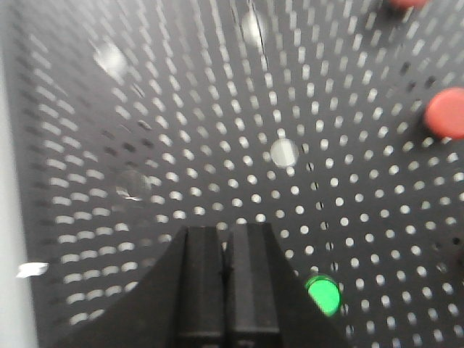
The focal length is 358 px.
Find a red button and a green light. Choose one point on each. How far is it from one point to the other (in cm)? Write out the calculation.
Red button: at (446, 114), depth ~ 26.0 cm
Green light: at (323, 295), depth ~ 26.0 cm
Gap across the image ~ 15.7 cm
Depth gap = 26.0 - 26.0 = 0.0 cm
Straight-line distance = sqrt(gap across the image**2 + depth gap**2) = sqrt(15.7**2 + 0.0**2) = 15.7 cm
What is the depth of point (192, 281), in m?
0.08
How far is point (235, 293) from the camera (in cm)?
7.9
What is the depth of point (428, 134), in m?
0.28
